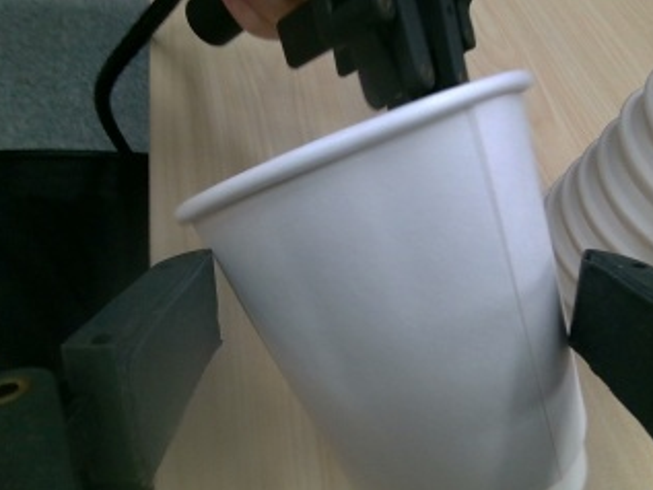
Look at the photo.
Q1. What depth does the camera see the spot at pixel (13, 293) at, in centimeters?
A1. 28.7

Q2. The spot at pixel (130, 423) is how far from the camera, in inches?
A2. 2.7

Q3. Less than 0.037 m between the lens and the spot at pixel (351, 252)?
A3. nope

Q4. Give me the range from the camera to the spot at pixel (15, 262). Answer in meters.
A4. 0.298

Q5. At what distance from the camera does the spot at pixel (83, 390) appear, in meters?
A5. 0.067

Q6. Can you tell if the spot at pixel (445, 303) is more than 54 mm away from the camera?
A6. yep

